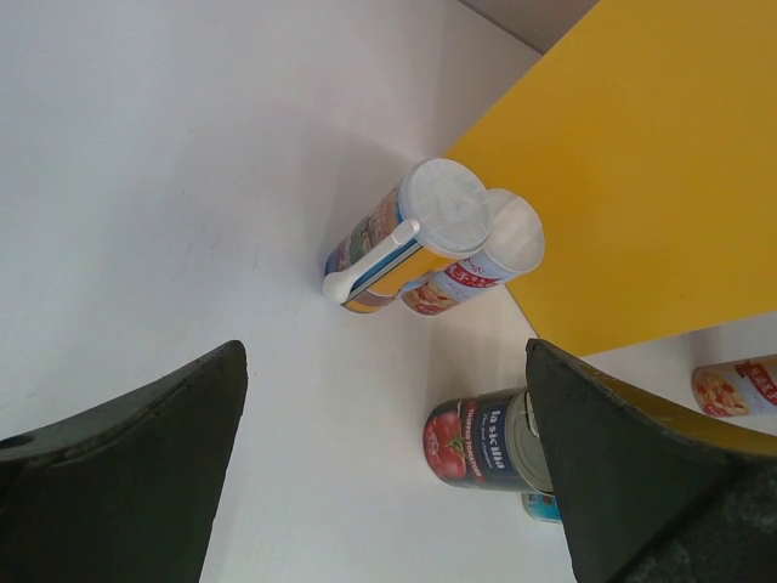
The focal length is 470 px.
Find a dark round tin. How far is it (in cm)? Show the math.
Location: (481, 443)
Endpoints: (475, 397), (491, 488)
Size in the image = sqrt((491 - 475)^2 + (488 - 397)^2) = 92 px
True size ≈ 6.4 cm
Distance from the camera = focal length * true size / size in the image = 470 * 6.4 / 92 = 32.7 cm
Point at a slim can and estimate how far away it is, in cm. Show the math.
Location: (438, 203)
Endpoints: (373, 208), (436, 271)
Size in the image = sqrt((436 - 373)^2 + (271 - 208)^2) = 89 px
True size ≈ 5.9 cm
Distance from the camera = focal length * true size / size in the image = 470 * 5.9 / 89 = 31.2 cm
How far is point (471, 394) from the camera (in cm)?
42.9
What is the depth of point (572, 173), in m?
0.377
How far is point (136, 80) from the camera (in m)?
0.369
